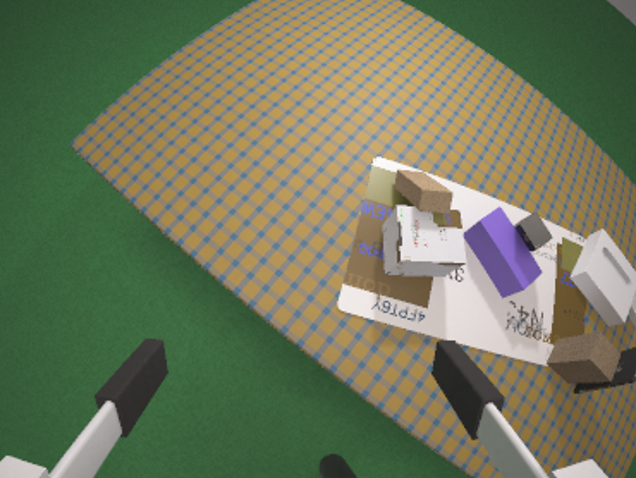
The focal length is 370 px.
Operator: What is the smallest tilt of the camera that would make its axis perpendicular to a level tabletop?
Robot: Approximately 21°
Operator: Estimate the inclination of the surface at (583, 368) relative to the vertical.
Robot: Approximately 0°
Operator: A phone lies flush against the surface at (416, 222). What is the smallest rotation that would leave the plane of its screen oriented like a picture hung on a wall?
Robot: Approximately 90°
